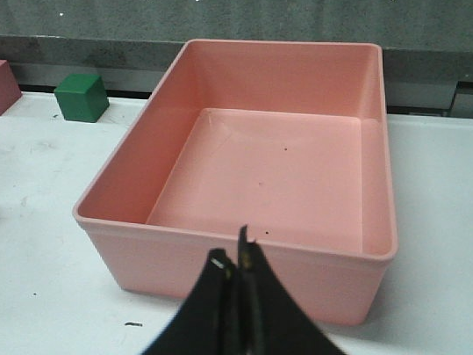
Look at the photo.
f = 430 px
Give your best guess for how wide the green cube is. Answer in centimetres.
Maybe 6.7 cm.
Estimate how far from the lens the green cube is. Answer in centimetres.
The camera is 58.7 cm from the green cube.
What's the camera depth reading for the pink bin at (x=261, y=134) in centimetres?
Looks like 56.0 cm.
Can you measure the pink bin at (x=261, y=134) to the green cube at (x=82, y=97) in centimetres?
That's roughly 24.7 cm.
